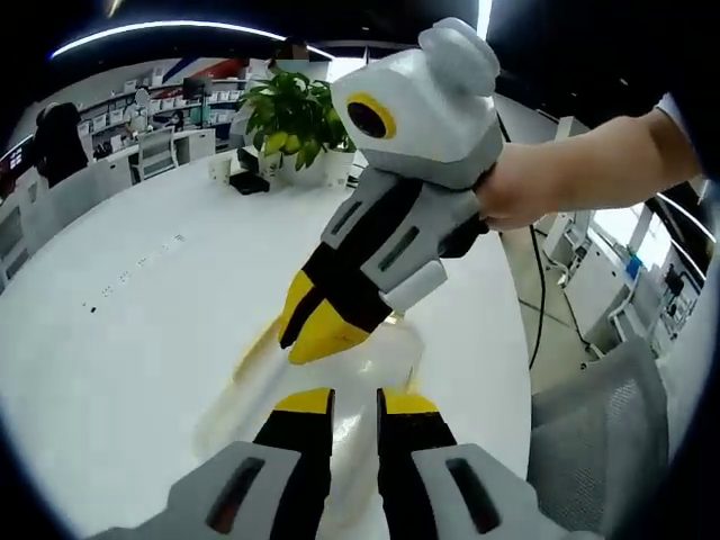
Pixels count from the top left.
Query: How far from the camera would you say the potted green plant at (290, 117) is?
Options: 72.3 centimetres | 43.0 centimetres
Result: 43.0 centimetres
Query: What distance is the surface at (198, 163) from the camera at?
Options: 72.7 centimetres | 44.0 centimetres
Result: 72.7 centimetres
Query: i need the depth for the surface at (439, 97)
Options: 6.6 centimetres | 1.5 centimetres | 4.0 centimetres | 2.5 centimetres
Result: 6.6 centimetres
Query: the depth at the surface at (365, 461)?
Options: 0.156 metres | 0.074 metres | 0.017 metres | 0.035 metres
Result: 0.156 metres
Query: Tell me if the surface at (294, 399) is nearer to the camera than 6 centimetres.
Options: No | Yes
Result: No
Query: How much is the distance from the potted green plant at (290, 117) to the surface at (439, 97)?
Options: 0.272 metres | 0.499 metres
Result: 0.499 metres
